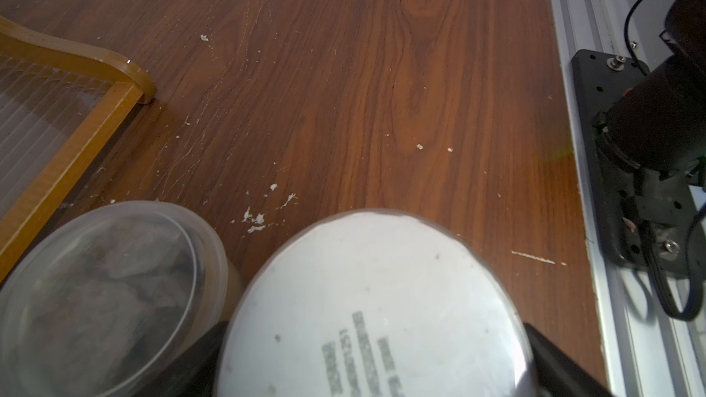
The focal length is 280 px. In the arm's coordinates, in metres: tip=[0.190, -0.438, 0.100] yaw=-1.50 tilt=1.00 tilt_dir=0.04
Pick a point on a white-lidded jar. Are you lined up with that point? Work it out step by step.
White-lidded jar: pixel (372, 307)
Where the gripper would land if lowered straight down: (369, 320)
Offset right in the picture ≈ -0.001 m
Offset up in the picture ≈ 0.002 m
Picture right, in the arm's axes = (cos(yaw), sin(yaw)) = (cos(-1.50), sin(-1.50)) = (0.071, -0.997)
Picture up, in the arm's axes = (-sin(yaw), cos(yaw)) = (0.997, 0.071)
Move = offset right × picture right + offset up × picture up = -0.001 × (0.071, -0.997) + 0.002 × (0.997, 0.071) = (0.002, 0.001) m
Goal = tip + move = (0.190, -0.438) + (0.002, 0.001) = (0.192, -0.437) m
Length of the move = √(0.002² + 0.001²) = 0.002 m
Lined up (within 0.02 m)? 0.002 < 0.02, so yes
